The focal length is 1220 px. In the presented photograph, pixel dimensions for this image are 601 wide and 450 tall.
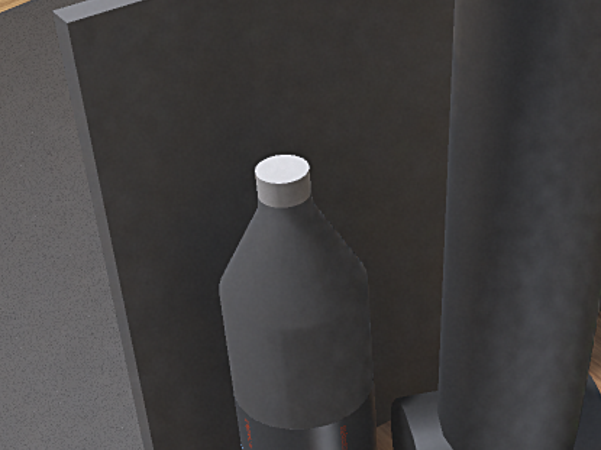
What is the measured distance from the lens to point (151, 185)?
2.388 feet

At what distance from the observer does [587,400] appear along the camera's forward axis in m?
0.727

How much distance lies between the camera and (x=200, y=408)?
0.834 meters

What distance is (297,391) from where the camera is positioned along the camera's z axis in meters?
0.713

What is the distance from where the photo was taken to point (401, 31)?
77.8 cm

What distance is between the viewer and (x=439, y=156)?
0.848 m

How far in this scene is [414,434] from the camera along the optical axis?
71.4 centimetres

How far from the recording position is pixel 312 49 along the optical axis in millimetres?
746
